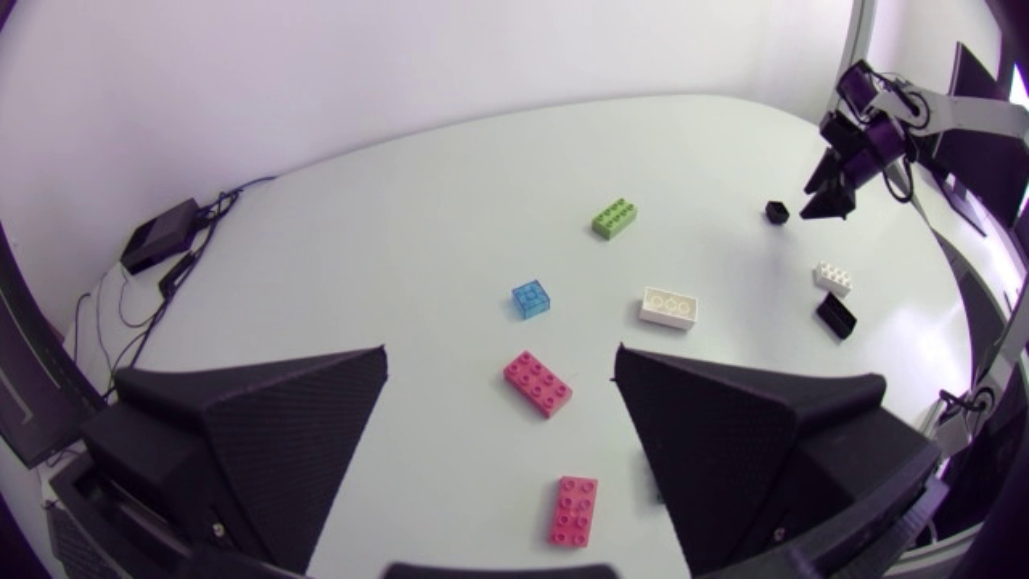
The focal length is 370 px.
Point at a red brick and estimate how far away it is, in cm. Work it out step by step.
Pixel: (537, 383)
Edge pixels: (522, 397), (550, 370)
Size in the image = √((550 - 522)² + (397 - 370)²) = 39 px
Physical size ≈ 3.6 cm
Distance from the camera = focal length · physical size / size in the image = 370 · 3.6 / 39 = 34.2 cm
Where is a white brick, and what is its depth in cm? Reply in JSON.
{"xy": [669, 307], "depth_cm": 37.1}
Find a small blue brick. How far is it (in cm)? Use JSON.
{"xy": [532, 298], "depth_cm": 39.0}
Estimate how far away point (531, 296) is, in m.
0.392
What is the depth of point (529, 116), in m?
0.702
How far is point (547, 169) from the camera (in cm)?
57.3
